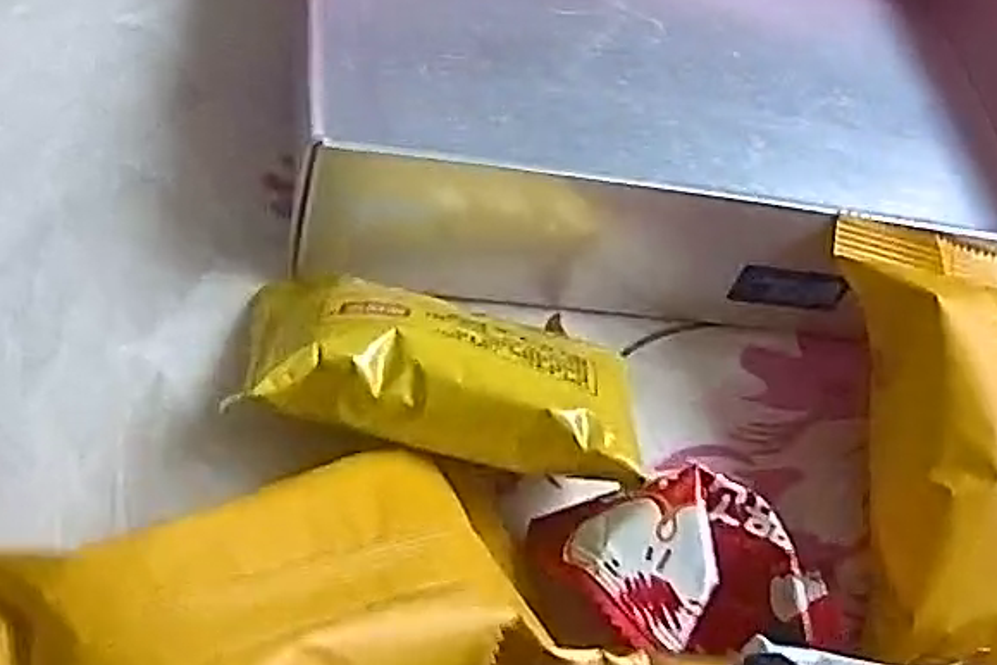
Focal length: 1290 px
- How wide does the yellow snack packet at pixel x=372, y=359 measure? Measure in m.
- 0.031 metres
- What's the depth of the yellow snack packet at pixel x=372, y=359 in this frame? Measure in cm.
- 25.8 centimetres
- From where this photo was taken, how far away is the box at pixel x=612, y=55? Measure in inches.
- 15.2 inches
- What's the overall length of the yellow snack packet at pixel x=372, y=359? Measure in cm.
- 8.5 centimetres
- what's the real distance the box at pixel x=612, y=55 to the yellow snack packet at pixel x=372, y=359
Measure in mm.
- 178 millimetres
